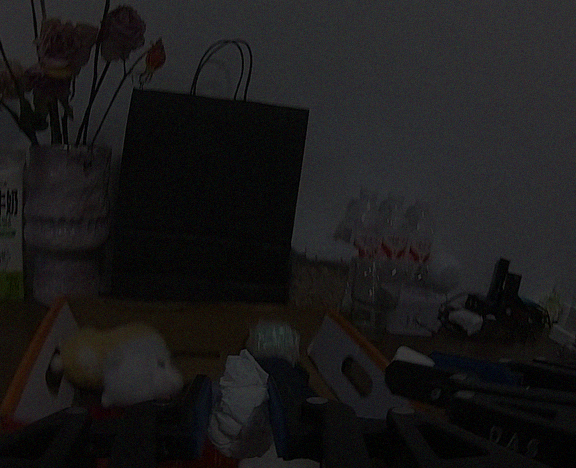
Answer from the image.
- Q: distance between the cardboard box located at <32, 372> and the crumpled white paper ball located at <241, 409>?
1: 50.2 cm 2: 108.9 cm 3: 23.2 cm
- 3: 23.2 cm
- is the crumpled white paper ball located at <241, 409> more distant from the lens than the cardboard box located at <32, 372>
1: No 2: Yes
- 1: No
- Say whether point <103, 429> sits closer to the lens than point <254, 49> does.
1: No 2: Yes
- 2: Yes
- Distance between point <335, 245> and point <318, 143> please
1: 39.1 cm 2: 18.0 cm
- 2: 18.0 cm
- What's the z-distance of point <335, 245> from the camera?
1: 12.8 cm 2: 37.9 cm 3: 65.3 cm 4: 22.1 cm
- 3: 65.3 cm
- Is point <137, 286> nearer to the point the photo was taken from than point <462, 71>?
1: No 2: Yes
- 2: Yes
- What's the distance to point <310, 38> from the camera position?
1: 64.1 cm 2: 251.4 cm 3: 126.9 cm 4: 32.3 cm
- 1: 64.1 cm
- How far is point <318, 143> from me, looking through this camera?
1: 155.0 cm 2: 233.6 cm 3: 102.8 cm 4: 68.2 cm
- 4: 68.2 cm
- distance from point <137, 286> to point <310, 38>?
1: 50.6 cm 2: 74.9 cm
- 1: 50.6 cm
